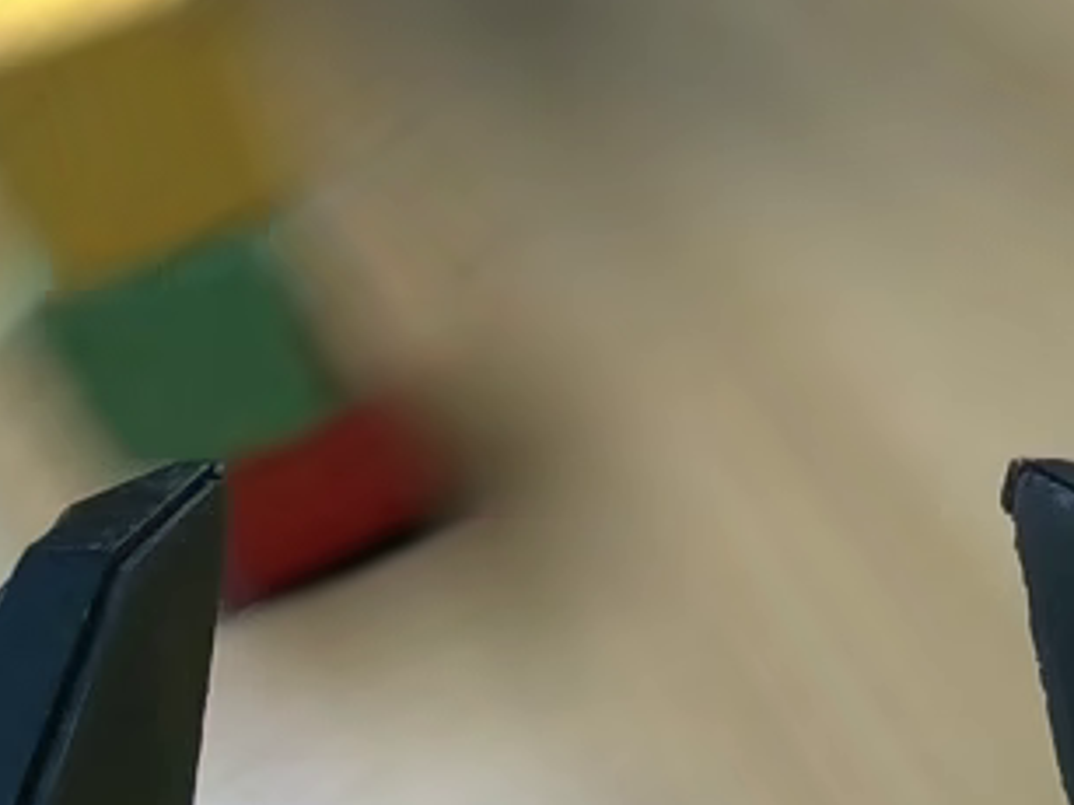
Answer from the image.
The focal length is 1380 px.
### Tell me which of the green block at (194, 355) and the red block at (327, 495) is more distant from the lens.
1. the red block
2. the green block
1

